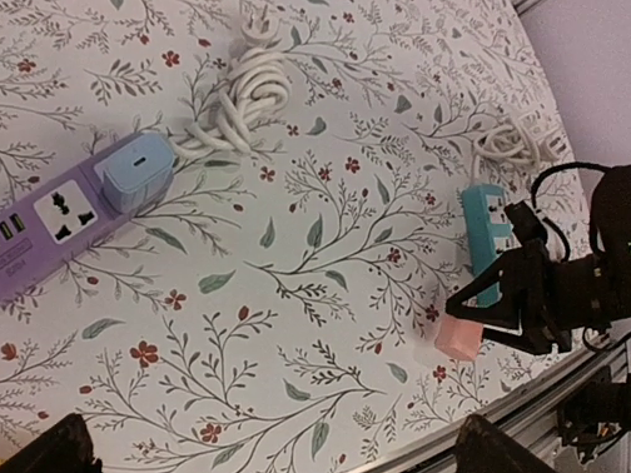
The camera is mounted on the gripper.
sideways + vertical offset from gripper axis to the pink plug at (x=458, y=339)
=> 6.5 inches right, 5.9 inches down
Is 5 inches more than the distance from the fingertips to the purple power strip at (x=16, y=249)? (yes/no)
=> no
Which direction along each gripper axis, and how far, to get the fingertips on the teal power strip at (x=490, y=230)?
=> 9.4 inches right, 3.8 inches down, 13.0 inches forward
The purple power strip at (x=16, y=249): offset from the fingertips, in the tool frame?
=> 6.5 inches left, 1.1 inches down, 5.9 inches forward
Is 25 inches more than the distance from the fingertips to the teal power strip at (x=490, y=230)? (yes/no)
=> yes
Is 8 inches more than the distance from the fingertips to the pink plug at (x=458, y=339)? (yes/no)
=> no
